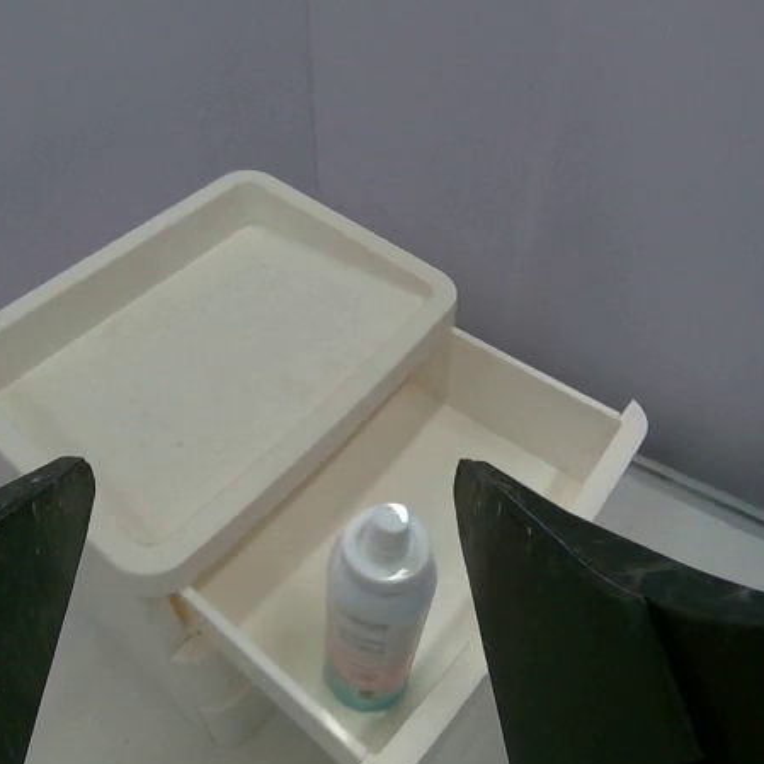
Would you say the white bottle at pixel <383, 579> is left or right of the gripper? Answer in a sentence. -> The white bottle at pixel <383, 579> is positioned to the gripper's right.
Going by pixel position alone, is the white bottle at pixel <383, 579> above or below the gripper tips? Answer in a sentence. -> The white bottle at pixel <383, 579> appears below the gripper tips in the image.
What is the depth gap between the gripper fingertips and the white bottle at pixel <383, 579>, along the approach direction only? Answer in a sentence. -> The forward offset of the white bottle at pixel <383, 579> from the gripper's fingertips along the tool axis is 2.5 centimeters.
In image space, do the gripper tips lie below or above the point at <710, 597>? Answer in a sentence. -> The gripper tips appear above the point at <710, 597> in the picture.
